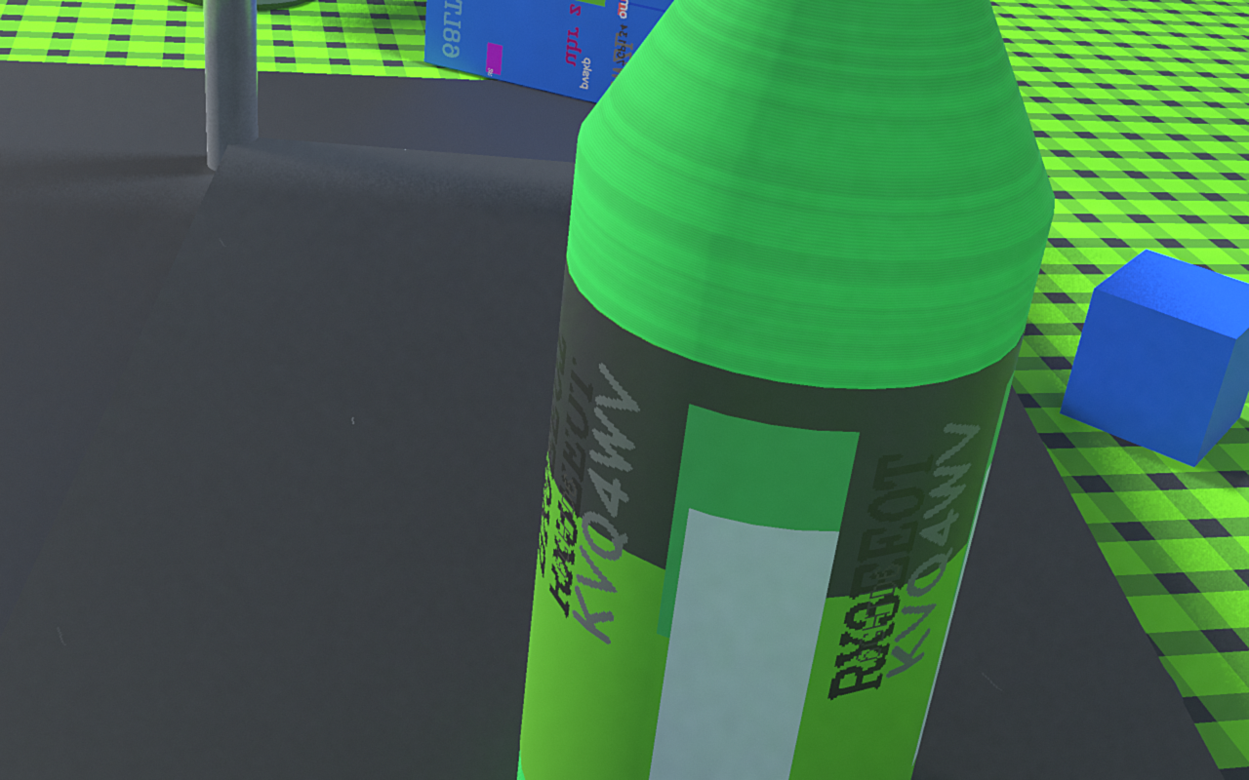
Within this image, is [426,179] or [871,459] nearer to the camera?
[871,459]

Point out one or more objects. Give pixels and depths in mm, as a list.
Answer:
- cube [1163,357]: 432 mm

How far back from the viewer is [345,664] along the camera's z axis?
1.019 ft

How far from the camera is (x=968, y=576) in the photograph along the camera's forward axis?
14.15 inches

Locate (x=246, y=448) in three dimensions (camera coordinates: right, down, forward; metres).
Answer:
(-0.089, 0.014, 0.375)

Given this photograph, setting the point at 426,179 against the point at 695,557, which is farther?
the point at 426,179

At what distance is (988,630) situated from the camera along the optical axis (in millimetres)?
342

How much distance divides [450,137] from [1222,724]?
1.181 ft

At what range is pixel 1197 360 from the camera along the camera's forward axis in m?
0.427

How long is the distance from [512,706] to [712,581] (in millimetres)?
99

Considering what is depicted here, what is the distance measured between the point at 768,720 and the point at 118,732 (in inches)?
5.02

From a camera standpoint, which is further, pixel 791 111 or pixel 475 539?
pixel 475 539

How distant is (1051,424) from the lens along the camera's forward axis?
0.451m

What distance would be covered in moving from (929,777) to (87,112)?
415mm

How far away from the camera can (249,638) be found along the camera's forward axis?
12.39 inches

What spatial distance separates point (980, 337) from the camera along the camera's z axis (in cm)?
20.7

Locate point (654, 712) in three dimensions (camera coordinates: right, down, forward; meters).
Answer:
(0.004, 0.047, 0.233)

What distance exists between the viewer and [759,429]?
20.6 cm
